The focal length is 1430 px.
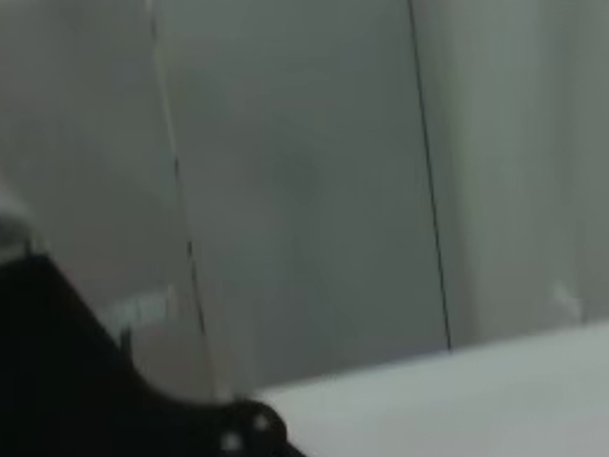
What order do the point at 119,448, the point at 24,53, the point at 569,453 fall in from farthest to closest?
1. the point at 24,53
2. the point at 569,453
3. the point at 119,448

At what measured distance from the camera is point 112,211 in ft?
5.435

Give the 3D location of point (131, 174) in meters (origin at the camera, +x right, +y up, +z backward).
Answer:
(-0.195, 0.062, -1.648)

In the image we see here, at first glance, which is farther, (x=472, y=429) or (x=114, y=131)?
(x=114, y=131)

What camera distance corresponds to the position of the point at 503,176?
4.905 ft

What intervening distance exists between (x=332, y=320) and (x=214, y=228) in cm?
19.2

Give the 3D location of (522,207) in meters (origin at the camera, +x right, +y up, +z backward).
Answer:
(0.223, 0.021, -1.460)

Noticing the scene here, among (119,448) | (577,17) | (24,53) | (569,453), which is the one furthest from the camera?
(24,53)

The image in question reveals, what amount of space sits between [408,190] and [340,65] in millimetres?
177

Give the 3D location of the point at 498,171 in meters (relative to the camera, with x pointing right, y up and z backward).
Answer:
(0.205, 0.060, -1.507)

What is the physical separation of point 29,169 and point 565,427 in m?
1.040

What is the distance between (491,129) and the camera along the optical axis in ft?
4.904

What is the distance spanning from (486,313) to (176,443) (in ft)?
4.377

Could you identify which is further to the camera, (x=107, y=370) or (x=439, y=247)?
(x=439, y=247)

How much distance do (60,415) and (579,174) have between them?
100.0 cm

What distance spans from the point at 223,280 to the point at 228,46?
0.916 ft

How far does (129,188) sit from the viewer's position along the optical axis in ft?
5.419

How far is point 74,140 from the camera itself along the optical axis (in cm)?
162.5

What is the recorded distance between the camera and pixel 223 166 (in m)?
1.668

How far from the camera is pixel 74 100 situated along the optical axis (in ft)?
5.287

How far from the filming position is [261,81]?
1.652m

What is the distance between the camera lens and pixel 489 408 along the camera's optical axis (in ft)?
2.374

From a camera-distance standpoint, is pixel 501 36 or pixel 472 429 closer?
pixel 472 429
